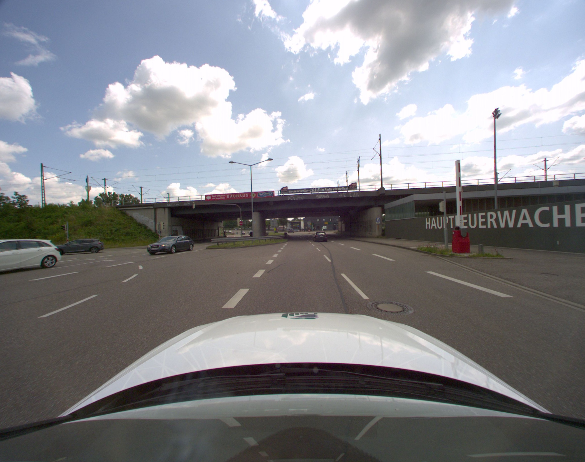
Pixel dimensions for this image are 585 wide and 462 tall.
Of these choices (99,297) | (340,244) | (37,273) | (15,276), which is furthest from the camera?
(340,244)

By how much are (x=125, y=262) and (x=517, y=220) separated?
22.9 metres

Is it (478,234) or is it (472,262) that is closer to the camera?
(472,262)

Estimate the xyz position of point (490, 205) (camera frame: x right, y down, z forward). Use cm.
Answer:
(2152, -269, 2430)

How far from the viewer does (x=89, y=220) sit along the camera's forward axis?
33.4 metres

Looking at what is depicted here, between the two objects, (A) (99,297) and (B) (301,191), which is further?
(B) (301,191)

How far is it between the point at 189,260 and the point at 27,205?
39.3 meters

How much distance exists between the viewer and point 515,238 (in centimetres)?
1277

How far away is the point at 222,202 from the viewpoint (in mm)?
36402

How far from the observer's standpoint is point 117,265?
11.3 meters

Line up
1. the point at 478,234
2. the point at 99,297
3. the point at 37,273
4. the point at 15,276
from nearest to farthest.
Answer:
the point at 99,297 < the point at 15,276 < the point at 37,273 < the point at 478,234

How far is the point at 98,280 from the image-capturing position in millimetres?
7555

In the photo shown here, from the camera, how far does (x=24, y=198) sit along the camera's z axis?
31943 millimetres

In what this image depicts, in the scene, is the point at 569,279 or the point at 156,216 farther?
the point at 156,216

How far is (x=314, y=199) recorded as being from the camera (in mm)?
36572

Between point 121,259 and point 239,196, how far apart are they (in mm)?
22344

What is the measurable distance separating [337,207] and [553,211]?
2780 cm

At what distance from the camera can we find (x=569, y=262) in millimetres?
7977

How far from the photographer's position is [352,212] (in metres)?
48.9

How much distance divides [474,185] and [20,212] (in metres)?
67.1

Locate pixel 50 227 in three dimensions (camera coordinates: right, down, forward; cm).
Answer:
(-3759, -40, 3340)

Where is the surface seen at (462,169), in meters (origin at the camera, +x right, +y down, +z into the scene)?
(8.73, -3.13, 11.52)

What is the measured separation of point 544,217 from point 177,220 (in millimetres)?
46082
